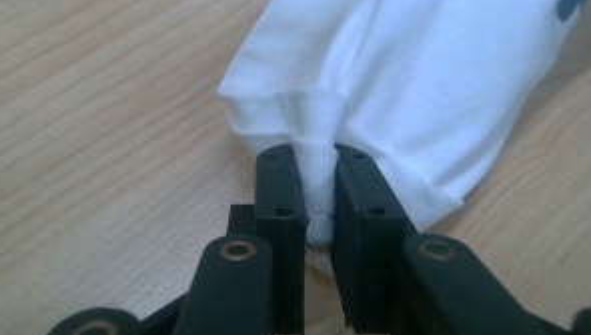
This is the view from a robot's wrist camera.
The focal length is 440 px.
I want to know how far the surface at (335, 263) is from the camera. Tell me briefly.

The surface at (335, 263) is at a depth of 9.1cm.

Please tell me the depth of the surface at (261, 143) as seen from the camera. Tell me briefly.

The surface at (261, 143) sits 10.7cm from the camera.

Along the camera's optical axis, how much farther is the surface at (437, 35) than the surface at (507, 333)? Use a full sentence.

The distance from the camera to the surface at (437, 35) exceeds that to the surface at (507, 333) by 4.6cm.

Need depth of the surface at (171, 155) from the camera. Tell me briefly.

From the lens, the surface at (171, 155) is about 13.8cm away.

